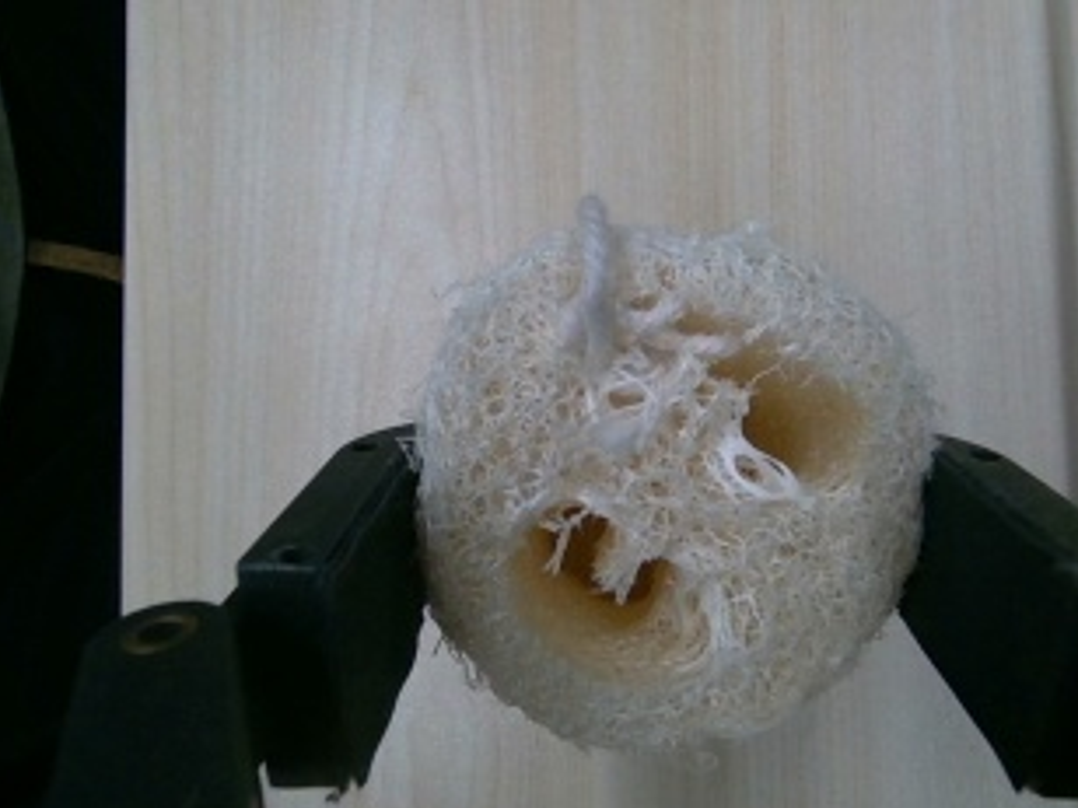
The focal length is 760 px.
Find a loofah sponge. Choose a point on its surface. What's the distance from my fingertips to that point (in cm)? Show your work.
Where the fingertips would meet: pixel (647, 463), depth ≈ 11.2 cm
Loofah sponge: pixel (677, 417), depth ≈ 7.1 cm
Ahead = object depth - fingertip depth = 7.1 - 11.2 = -4.1 cm
Right of the fingertips ≈ 0.0 cm
Down from the fingertips ≈ -0.7 cm
Distance = sqrt(ahead^2 + right^2 + down^2) = sqrt((-4.1)^2 + 0.0^2 + (-0.7)^2) = 4.2 cm
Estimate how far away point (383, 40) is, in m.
0.173
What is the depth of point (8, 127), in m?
0.280
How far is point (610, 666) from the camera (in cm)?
7.3
